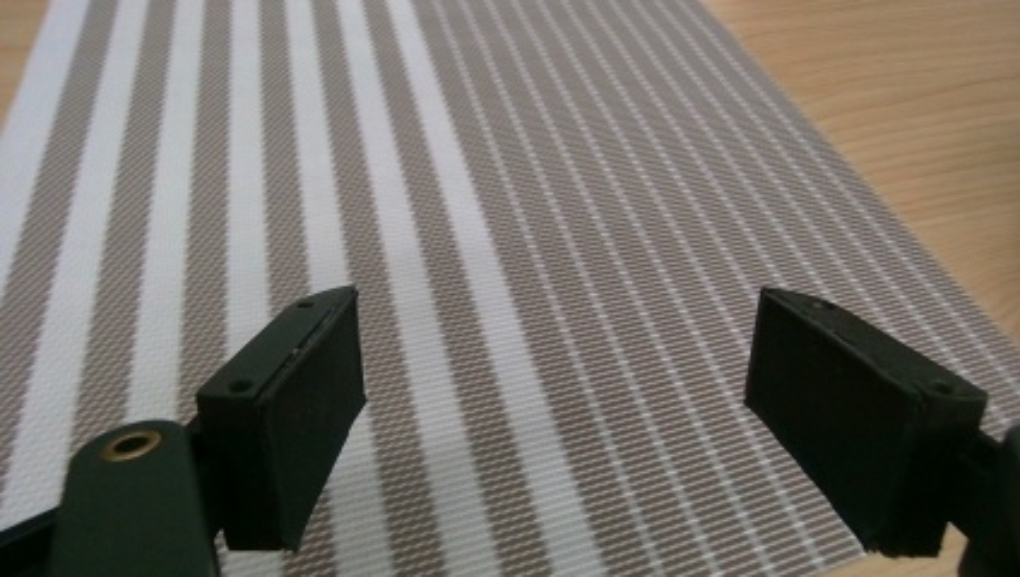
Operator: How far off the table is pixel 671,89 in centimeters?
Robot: Measured up from the table, pixel 671,89 is at 0.0 cm.
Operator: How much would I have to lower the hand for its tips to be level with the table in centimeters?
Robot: The tool tip's height over the table is 3.3 cm.
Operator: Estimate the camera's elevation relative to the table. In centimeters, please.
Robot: The camera is 12.9 cm above the table.
